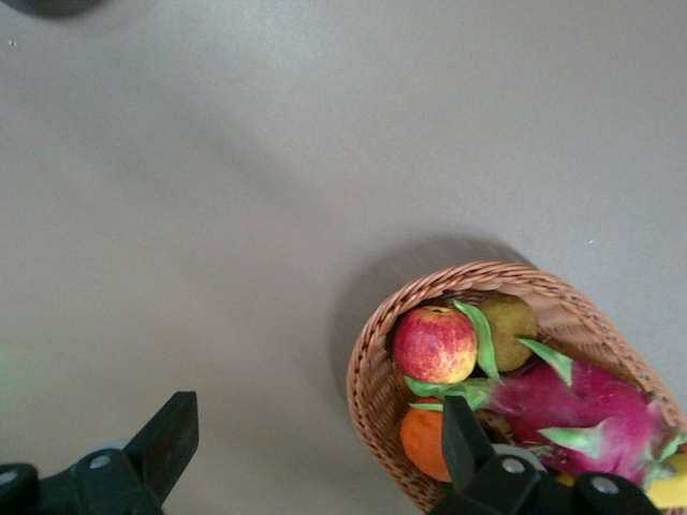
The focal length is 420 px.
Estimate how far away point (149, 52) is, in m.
0.40
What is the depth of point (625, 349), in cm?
34.8
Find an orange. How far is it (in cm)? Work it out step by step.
Location: (421, 426)
Opposite edges: (419, 409), (427, 474)
Size in the image = sqrt((427 - 419)^2 + (474 - 409)^2) = 65 px
Physical size: about 5.9 cm
Distance = focal length * physical size / size in the image = 420 * 5.9 / 65 = 38.1 cm
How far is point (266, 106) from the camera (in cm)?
40.0
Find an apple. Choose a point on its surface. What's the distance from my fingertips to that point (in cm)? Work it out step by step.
Where the fingertips would meet: at (320, 419), depth: about 16.4 cm
Apple: at (435, 340), depth: about 34.7 cm
Ahead = object depth - fingertip depth = 34.7 - 16.4 = 18.3 cm
Right of the fingertips: about 8.4 cm
Down from the fingertips: about 0.3 cm
Straight-line distance = sqrt(ahead^2 + right^2 + down^2) = sqrt(18.3^2 + 8.4^2 + 0.3^2) = 20.1 cm
